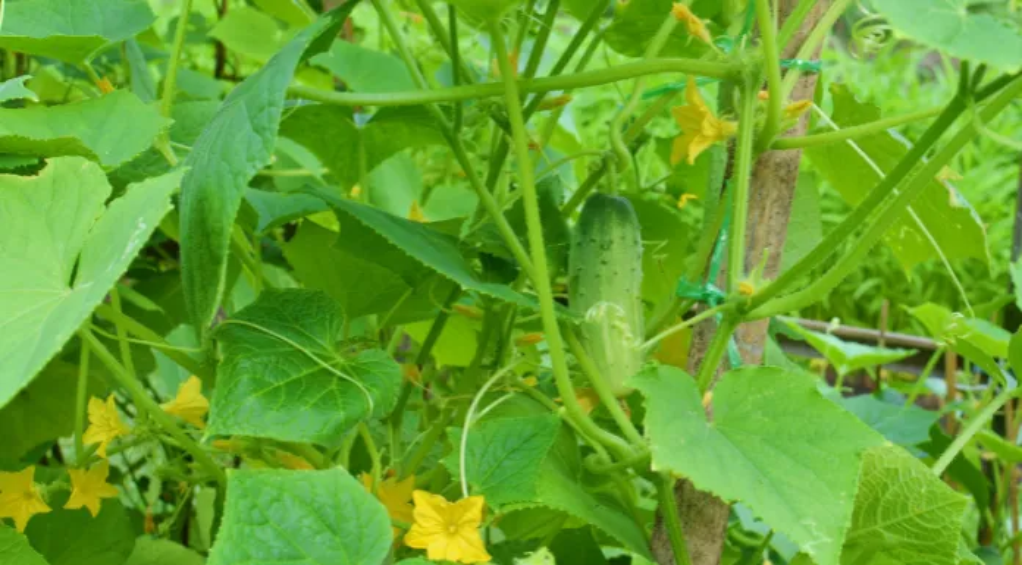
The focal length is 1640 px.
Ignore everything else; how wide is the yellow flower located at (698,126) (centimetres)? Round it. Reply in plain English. Somewhere near 4 cm.
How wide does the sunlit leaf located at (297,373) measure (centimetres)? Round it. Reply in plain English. I'd estimate 9 cm.
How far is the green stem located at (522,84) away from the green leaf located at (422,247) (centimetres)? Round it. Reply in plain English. Around 10 cm.
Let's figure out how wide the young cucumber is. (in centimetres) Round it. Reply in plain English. About 4 cm.
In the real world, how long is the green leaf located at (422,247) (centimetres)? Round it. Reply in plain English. It's 13 cm long.
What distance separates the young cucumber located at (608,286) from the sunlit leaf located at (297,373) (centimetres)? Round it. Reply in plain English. Roughly 17 cm.
